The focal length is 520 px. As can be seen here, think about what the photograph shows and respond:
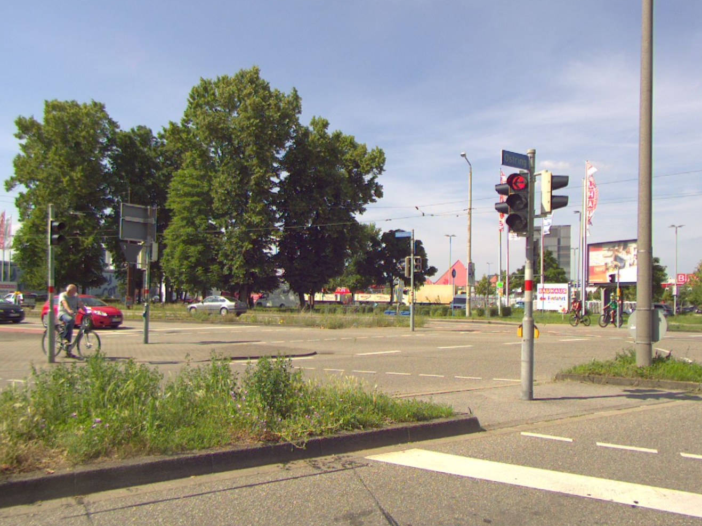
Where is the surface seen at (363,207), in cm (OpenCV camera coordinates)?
(109, -523, 5188)

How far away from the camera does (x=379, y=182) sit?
178ft

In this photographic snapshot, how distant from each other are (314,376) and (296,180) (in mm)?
43180

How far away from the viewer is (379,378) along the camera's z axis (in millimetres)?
9002

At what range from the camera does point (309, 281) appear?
2011 inches

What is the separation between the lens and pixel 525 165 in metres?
7.74

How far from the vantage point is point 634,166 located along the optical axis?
9326mm

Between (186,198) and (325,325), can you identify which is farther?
(186,198)

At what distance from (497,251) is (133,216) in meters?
34.1

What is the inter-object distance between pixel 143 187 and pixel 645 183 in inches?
2209

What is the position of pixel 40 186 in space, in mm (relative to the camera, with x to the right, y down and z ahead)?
(-32730, -7833, 53549)

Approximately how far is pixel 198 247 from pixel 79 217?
1641 cm

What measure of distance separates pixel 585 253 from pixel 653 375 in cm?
3113

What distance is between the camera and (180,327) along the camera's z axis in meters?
21.6

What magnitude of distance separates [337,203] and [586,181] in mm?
22461

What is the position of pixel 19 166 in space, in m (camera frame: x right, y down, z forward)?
(-38.55, -10.79, 58.95)

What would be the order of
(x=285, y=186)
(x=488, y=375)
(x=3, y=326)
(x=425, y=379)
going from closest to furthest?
(x=425, y=379) → (x=488, y=375) → (x=3, y=326) → (x=285, y=186)

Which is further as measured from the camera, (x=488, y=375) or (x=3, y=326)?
(x=3, y=326)

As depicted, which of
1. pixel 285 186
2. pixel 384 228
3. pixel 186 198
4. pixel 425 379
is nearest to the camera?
pixel 425 379

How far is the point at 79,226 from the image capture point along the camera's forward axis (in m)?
57.7

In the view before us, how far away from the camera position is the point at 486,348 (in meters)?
14.4

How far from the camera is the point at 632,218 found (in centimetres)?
922

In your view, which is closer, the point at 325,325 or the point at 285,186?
the point at 325,325
